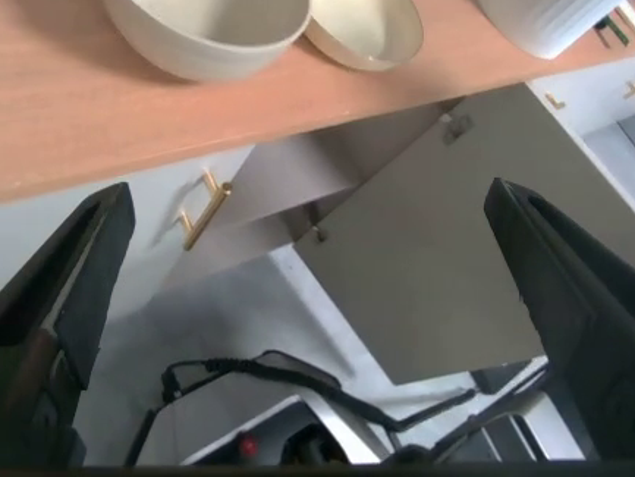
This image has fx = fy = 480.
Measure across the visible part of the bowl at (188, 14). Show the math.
True size ≈ 13.8 cm
Edge pixels: (109, 14), (308, 14)
Apparent size = 308 − 109 = 199 px
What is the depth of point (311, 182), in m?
0.81
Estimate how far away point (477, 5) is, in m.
0.60
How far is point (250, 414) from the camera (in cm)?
79.9
